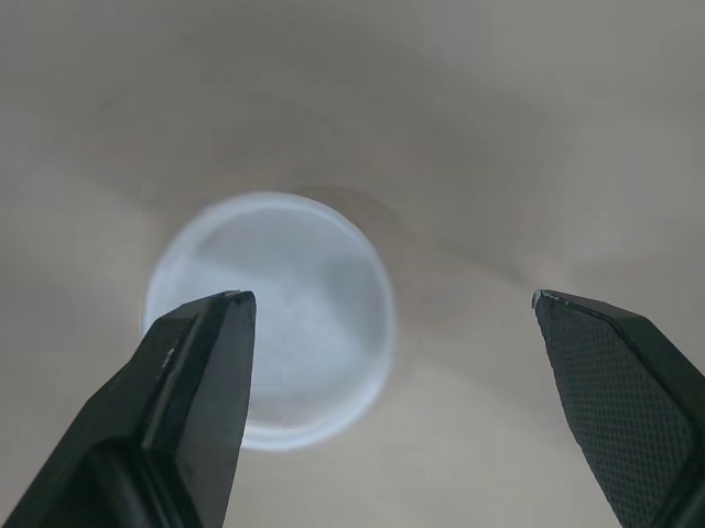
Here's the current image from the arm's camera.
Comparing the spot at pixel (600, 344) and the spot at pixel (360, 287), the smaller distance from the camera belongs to the spot at pixel (600, 344).
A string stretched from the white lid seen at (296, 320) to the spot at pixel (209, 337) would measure 4 centimetres.
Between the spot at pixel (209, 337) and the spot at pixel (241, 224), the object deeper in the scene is the spot at pixel (241, 224).
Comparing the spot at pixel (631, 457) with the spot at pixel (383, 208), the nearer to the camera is the spot at pixel (631, 457).
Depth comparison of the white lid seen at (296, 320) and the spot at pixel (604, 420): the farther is the white lid seen at (296, 320).
